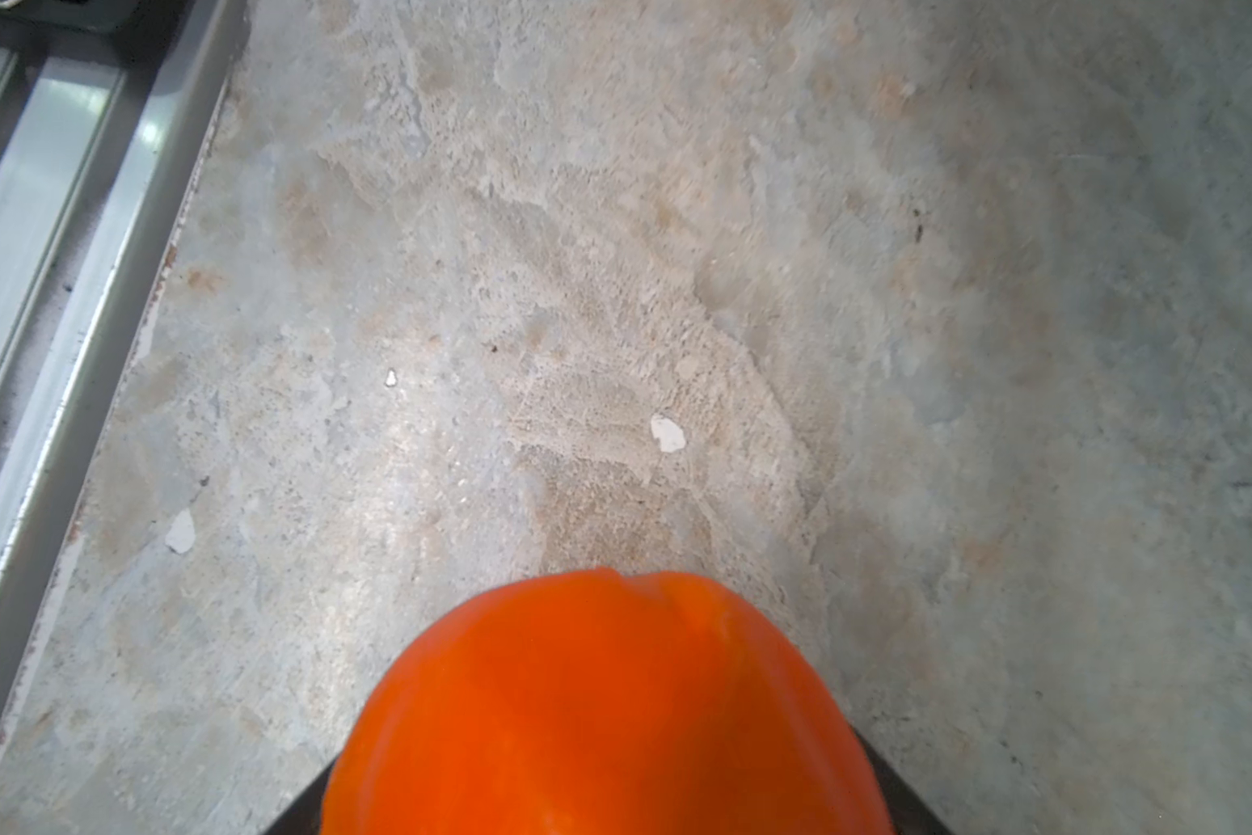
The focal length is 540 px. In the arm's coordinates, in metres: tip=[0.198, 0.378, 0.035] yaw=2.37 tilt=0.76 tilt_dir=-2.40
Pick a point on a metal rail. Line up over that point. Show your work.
Metal rail: at (13, 249)
Spot straight below the gripper: (595, 714)
Gap right in the picture ≈ -0.150 m
Gap up in the picture ≈ 0.100 m
Picture right, in the arm's axes = (cos(yaw), sin(yaw)) = (cos(2.37), sin(2.37)) = (-0.717, 0.697)
Picture up, in the arm's axes = (-sin(yaw), cos(yaw)) = (-0.697, -0.717)
Move = gap right × picture right + gap up × picture up = -0.150 × (-0.717, 0.697) + 0.100 × (-0.697, -0.717) = (0.038, -0.176) m
Goal = tip + move = (0.198, 0.378) + (0.038, -0.176) = (0.236, 0.202) m
Distance to move = √(0.038² + (-0.176)²) = 0.180 m
Lined up already (within 0.02 m)? 0.180 ≥ 0.02, so no
